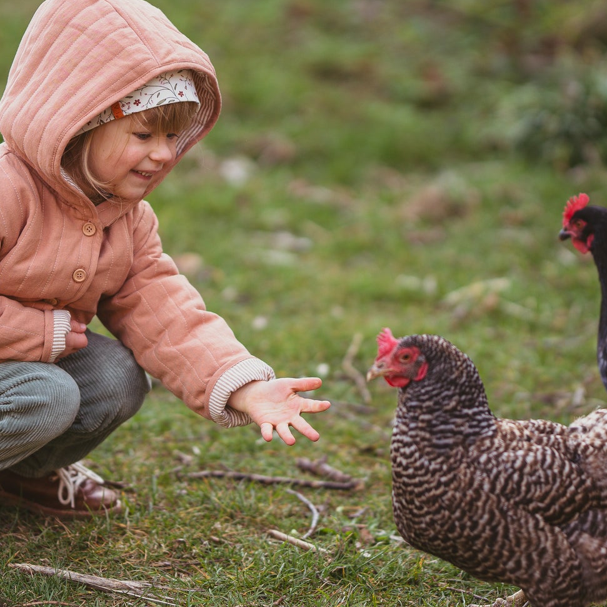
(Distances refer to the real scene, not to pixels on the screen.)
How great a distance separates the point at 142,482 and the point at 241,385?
0.93 meters

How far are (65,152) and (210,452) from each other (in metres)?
1.52

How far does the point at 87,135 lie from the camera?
254cm

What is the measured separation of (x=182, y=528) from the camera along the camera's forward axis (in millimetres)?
3034

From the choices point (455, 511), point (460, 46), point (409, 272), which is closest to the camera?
point (455, 511)

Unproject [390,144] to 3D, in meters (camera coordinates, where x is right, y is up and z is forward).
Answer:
(0.75, 1.37, 7.57)

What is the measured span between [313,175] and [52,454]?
15.4 feet

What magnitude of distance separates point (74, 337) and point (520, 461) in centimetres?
133

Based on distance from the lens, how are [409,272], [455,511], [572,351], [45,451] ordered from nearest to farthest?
[455,511], [45,451], [572,351], [409,272]

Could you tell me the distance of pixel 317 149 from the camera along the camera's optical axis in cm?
746

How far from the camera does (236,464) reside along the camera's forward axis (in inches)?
140

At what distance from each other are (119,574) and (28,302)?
87 cm

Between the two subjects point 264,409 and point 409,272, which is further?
point 409,272

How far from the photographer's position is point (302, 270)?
554 cm

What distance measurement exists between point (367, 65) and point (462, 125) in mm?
1324

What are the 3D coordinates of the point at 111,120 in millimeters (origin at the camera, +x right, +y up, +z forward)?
(-549, 522, 2500)

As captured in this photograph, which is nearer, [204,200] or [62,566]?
[62,566]

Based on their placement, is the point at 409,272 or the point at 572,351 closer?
the point at 572,351

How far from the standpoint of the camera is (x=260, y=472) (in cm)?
352

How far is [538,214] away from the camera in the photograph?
6330 millimetres

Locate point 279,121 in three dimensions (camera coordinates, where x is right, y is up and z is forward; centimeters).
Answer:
(-22, 161, 775)

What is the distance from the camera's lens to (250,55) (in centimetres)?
851

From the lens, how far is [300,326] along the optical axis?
15.7 feet
